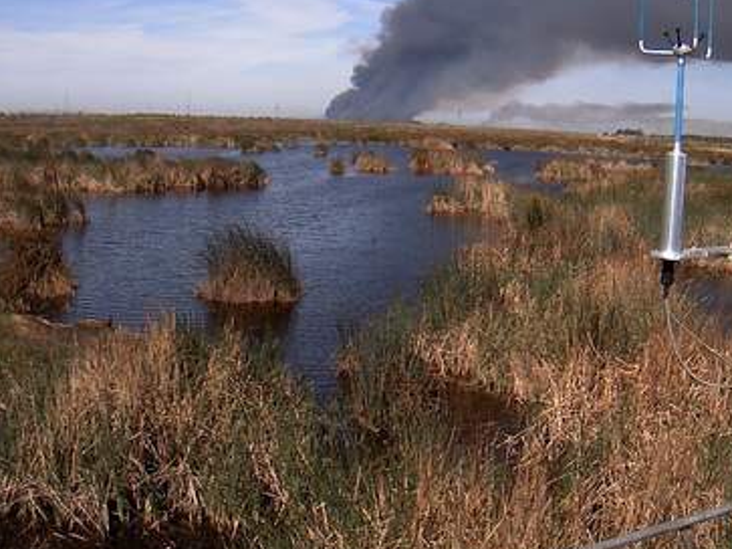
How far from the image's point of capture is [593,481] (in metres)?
5.17

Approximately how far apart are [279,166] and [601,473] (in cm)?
3596

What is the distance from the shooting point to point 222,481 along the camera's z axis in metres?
6.16

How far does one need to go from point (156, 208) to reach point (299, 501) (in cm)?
1968

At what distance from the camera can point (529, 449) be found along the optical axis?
6.83 metres

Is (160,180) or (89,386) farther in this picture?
(160,180)

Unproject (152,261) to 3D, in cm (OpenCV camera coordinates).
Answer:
(-396, -23, 1660)

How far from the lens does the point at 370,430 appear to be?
7689 mm

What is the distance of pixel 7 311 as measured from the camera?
1103cm

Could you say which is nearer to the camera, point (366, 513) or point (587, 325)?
point (366, 513)

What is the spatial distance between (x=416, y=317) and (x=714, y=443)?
5561 mm

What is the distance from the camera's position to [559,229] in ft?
50.1

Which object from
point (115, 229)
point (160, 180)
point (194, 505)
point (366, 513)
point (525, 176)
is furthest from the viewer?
point (525, 176)

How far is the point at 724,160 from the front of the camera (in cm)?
6755

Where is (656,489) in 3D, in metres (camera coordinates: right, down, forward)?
(1.53, 1.13, 4.45)

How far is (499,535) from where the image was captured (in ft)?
12.9

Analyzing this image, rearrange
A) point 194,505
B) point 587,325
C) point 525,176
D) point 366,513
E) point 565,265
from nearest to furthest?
point 366,513
point 194,505
point 587,325
point 565,265
point 525,176

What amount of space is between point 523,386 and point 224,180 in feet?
72.2

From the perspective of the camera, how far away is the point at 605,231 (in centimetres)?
1446

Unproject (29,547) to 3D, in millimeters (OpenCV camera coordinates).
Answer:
(-2265, 1850, 6006)

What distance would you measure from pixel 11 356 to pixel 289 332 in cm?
380

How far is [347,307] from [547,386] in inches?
218
